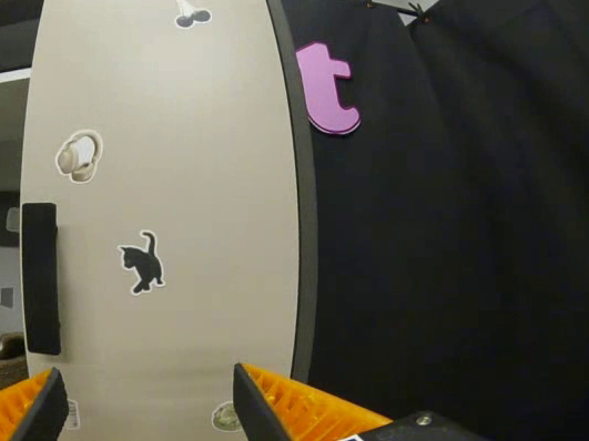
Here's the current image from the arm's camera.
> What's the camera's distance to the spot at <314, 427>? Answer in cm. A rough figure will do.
10 centimeters
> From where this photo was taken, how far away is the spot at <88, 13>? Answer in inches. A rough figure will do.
11 inches
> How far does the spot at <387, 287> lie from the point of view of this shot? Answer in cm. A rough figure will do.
79 centimeters
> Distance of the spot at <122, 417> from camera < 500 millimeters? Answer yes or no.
Yes
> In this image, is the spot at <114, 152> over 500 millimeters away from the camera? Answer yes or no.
No
